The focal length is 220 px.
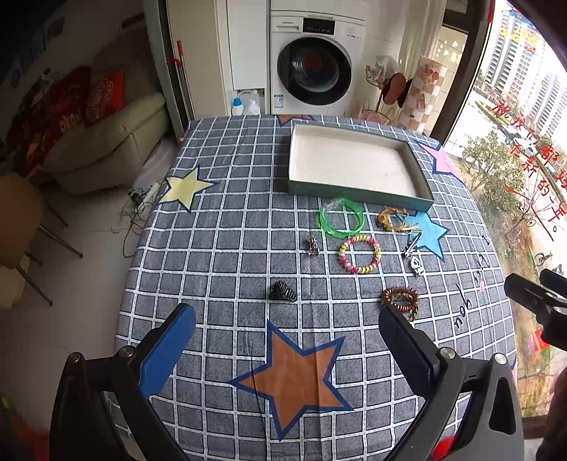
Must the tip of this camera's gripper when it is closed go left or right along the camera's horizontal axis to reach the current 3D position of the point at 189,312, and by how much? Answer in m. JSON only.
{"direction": "left", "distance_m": 0.050}

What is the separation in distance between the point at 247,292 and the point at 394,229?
27.0 cm

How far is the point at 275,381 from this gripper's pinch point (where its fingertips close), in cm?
17.6

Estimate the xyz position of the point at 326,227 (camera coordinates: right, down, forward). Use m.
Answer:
(0.065, -0.024, 0.348)

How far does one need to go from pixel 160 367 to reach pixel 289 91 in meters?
1.588

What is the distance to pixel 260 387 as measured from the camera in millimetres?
231

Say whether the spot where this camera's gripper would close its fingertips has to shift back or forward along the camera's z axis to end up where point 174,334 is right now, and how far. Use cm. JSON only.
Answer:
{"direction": "back", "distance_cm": 4.5}

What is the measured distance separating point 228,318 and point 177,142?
5.108 ft

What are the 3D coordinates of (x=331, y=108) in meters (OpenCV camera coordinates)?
(0.340, -0.994, 1.383)

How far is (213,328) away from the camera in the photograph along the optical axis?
0.267 meters

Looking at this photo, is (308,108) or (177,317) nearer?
(177,317)

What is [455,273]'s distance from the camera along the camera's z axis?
31.3cm

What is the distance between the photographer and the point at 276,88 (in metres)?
1.247

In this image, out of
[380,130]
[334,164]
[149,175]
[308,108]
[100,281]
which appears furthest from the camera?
[308,108]

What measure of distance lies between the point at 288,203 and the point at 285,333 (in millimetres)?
217

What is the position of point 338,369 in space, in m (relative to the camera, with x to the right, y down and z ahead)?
(0.068, 0.165, 0.244)

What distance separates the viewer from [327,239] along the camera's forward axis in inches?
13.48

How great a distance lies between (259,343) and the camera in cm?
26.1

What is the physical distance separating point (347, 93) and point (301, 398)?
1.687 metres

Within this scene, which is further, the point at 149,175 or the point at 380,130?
the point at 149,175

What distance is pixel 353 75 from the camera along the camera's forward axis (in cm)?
112.6

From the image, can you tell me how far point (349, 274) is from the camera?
31.2cm

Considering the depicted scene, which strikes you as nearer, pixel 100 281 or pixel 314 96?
pixel 100 281

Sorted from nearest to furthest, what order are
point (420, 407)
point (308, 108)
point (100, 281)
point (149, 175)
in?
point (420, 407) < point (100, 281) < point (149, 175) < point (308, 108)

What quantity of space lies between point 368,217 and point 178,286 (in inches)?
13.15

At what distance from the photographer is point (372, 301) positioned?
291 millimetres

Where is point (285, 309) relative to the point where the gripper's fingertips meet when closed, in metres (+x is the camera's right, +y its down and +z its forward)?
(0.000, 0.055, 0.152)
